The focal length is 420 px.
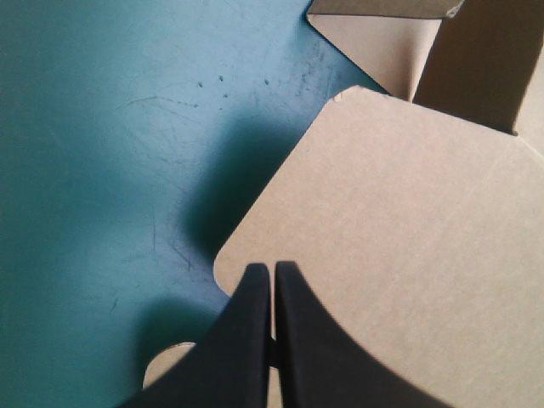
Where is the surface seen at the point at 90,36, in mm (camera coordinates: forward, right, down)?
(231, -97, -80)

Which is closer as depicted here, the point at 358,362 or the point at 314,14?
the point at 358,362

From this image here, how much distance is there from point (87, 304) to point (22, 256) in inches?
1.74

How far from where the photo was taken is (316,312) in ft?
0.29

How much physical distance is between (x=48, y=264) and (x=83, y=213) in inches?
1.29

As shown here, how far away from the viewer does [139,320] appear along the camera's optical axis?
254 millimetres

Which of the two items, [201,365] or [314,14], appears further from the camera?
[314,14]

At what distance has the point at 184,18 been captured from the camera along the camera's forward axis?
24.9cm

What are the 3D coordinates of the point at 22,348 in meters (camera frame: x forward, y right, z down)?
(0.232, -0.134, 0.091)

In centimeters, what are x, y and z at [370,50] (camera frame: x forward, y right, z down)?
(29.8, 7.1, -9.3)

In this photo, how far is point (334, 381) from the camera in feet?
0.21

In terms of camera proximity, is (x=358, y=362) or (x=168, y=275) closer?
(x=358, y=362)

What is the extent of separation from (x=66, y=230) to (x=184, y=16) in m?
0.14

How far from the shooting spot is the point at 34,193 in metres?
0.23

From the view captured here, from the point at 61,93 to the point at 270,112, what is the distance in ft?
0.40

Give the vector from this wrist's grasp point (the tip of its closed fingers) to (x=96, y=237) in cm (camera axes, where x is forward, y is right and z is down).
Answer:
(12.0, -9.9, -0.1)

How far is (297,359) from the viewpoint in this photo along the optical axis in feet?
0.23

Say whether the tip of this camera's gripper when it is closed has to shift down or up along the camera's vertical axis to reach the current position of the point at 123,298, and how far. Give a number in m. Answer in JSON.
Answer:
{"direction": "down", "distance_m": 0.037}

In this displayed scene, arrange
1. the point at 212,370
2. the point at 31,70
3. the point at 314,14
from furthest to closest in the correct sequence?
1. the point at 314,14
2. the point at 31,70
3. the point at 212,370

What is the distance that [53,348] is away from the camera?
0.24m

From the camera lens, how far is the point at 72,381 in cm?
24.3

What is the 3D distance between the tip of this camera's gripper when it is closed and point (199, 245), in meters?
0.15

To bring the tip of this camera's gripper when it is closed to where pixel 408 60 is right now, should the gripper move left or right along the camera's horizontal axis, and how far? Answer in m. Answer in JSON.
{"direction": "right", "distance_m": 0.101}

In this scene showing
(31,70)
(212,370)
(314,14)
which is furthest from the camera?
(314,14)

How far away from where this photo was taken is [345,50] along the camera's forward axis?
0.29m

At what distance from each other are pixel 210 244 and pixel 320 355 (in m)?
0.20
